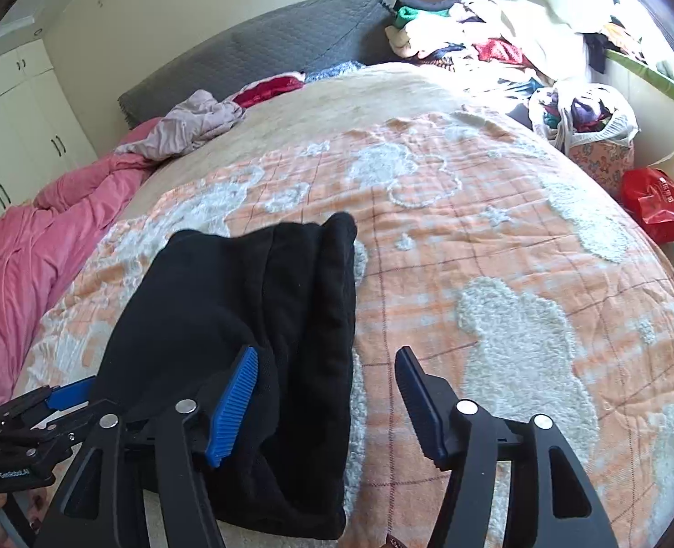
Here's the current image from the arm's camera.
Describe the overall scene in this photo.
A bedroom is seen from a low, wide-angle view across a bed with an orange and white patterned cover, where a folded black cloth item lies. Black gripper jaws, some with blue pads, reach in from the bottom of the frame. Around the bed are a pink cover, a grey headboard or backrest, white cupboards and a heap of clothes.
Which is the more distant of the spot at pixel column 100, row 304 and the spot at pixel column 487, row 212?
The spot at pixel column 100, row 304
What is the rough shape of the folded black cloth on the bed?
Roughly rectangular
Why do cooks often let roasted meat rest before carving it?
Resting helps the meat hold on to its juices when it is cut.
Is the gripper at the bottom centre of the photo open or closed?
The gripper is open, with a gap between its jaws.
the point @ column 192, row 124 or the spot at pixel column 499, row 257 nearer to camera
The spot at pixel column 499, row 257
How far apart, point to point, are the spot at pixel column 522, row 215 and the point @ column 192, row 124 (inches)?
About 44.8 in
